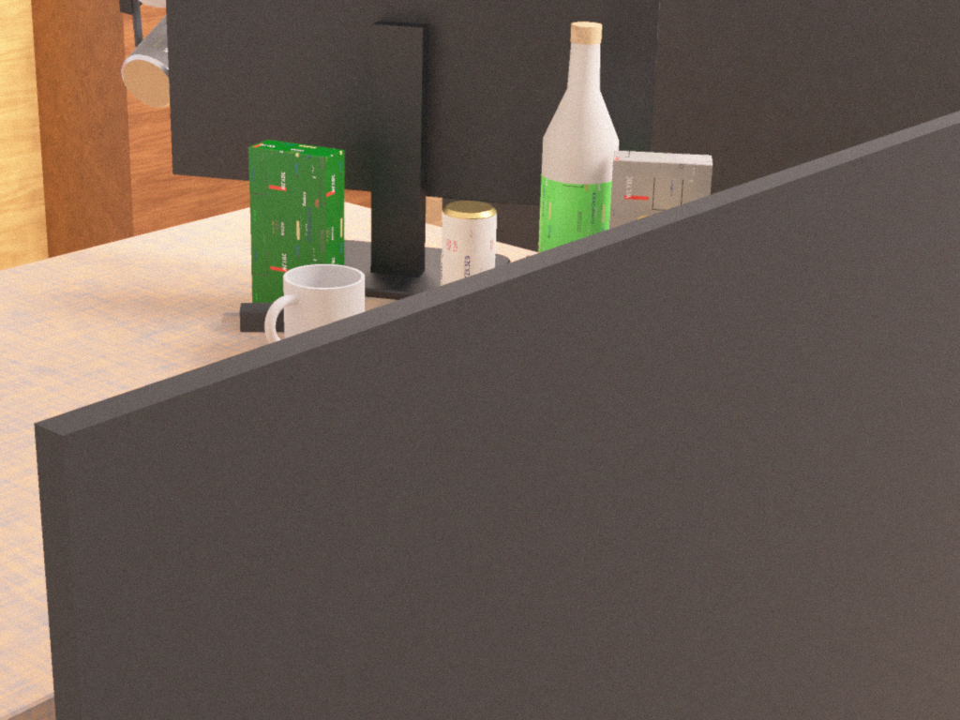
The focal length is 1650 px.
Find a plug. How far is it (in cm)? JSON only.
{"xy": [253, 318], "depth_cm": 164.1}
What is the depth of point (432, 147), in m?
1.77
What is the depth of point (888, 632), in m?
1.49
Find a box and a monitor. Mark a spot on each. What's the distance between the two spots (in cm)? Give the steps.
Box: at (293, 212), depth: about 166.2 cm
Monitor: at (399, 100), depth: about 173.6 cm
Offset across the image: about 16.1 cm
Depth offset = 173.6 - 166.2 = 7.4 cm
Straight-line distance = sqrt(offset across the image^2 + depth offset^2) = sqrt(16.1^2 + 7.4^2) = 17.7 cm
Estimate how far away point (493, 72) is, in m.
1.73
